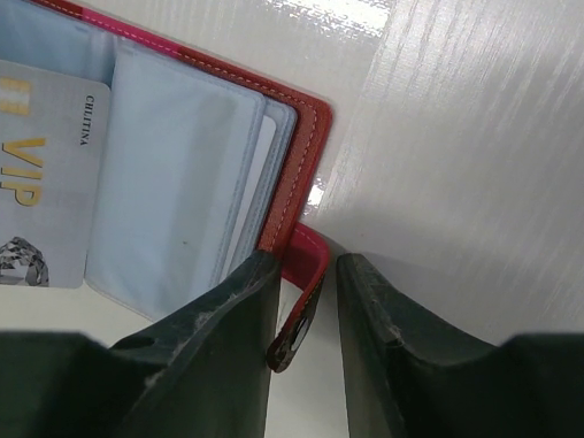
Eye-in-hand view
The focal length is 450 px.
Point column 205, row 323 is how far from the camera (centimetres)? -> 8.6 centimetres
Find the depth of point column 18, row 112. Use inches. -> 5.9 inches
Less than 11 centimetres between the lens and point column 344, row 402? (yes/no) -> No
